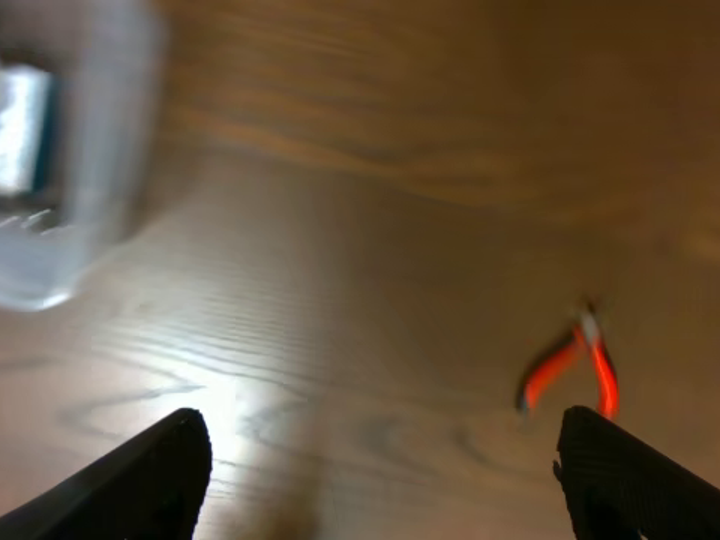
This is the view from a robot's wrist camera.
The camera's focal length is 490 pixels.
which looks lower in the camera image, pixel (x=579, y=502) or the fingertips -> pixel (x=579, y=502)
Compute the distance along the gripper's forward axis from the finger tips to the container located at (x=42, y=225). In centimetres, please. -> 24.7
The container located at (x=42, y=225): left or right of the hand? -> left
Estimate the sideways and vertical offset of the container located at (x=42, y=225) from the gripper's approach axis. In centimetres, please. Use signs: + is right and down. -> [-23.5, 4.3]
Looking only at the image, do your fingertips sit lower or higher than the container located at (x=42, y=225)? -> lower
